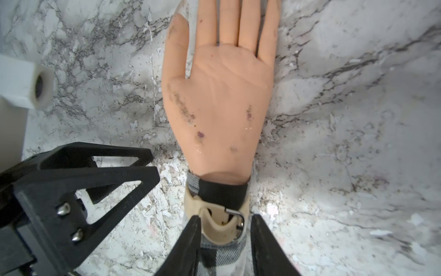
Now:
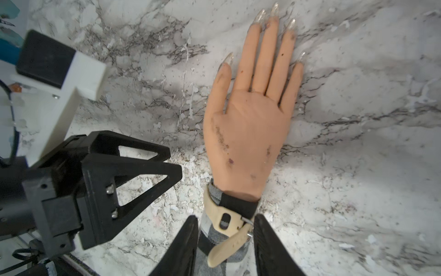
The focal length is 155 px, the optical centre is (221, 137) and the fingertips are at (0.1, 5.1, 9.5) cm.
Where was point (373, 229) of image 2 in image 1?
[418, 205]
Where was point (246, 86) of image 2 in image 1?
[211, 40]
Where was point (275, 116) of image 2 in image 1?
[253, 67]
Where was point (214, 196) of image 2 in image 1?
[191, 185]
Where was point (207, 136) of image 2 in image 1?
[167, 109]
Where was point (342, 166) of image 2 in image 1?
[359, 127]
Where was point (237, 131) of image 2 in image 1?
[204, 95]
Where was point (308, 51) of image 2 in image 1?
out of view
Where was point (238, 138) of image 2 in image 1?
[206, 103]
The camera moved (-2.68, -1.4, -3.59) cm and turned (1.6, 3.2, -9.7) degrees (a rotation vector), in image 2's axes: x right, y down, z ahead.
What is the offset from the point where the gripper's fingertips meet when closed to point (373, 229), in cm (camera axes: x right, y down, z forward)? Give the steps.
Same point in image 1: (418, 205)
Lens distortion: small
Without the rotation = (418, 205) rotated by (-1.6, -3.2, 9.7) degrees = (386, 236)
Shift in x = 386 − 373 = 13 px
Pixels from centre = 386 − 221 = 165 px
Depth = (focal length × move right − pixels from centre × move ahead) / shift = (155 × (-2.68) − 165 × (-3.59)) / 13 = (-415.4 − (-592.35)) / 13 = 176.95 / 13 = 13.6 cm
Right of the camera ≈ 13.5 cm
Down from the camera ≈ 7.6 cm
Offset = (right, down, depth) − fingertips = (13.5, 7.6, 13.6) − (0.1, 5.1, 9.5) = (13.4, 2.5, 4.1) cm
Is that point where the fingertips would close? no
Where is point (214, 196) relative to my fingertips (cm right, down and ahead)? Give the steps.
Same point in image 1: (191, 185)
Lens distortion: small
Without the rotation = (191, 185) rotated by (-1.6, -3.2, 9.7) degrees = (173, 184)
Shift in x = 173 − 214 = -41 px
Pixels from centre = 173 − 221 = -48 px
Depth = (focal length × move right − pixels from centre × move ahead) / shift = (155 × (-2.68) − (-48) × (-3.59)) / (-41) = (-415.4 − 172.32) / (-41) = -587.72 / (-41) = 14.3 cm
Right of the camera ≈ -0.7 cm
Down from the camera ≈ 5.1 cm
Offset = (right, down, depth) − fingertips = (-0.7, 5.1, 14.3) − (0.1, 5.1, 9.5) = (-0.8, 0.0, 4.8) cm
Is that point where the fingertips would close? no
